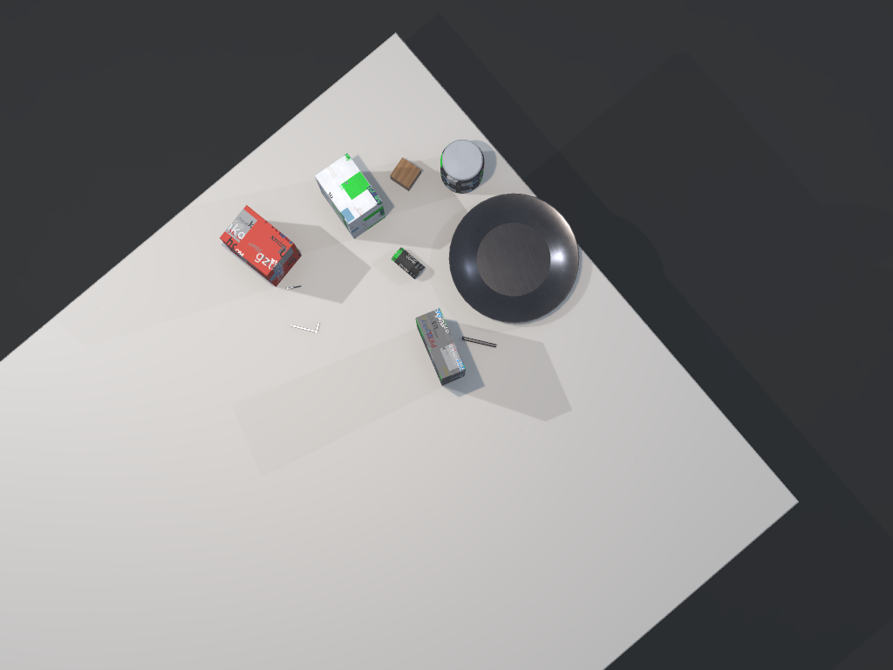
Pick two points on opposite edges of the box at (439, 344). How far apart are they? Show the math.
Actual size ≈ 11.0 cm
Opposite edges: (426, 313), (454, 379)
Size in pixels = √((454 − 426)² + (379 − 313)²) = 72 px
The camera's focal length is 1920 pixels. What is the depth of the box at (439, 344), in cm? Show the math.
Depth = focal length × actual size / size in pixels = 1920 × 11.0 / 72 = 293.3 cm
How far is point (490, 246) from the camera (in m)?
3.101
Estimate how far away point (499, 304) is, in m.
3.086
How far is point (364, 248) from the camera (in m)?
3.105
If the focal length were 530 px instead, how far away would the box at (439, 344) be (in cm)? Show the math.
Depth = focal length × actual size / size in pixels = 530 × 11.0 / 72 = 81.0 cm
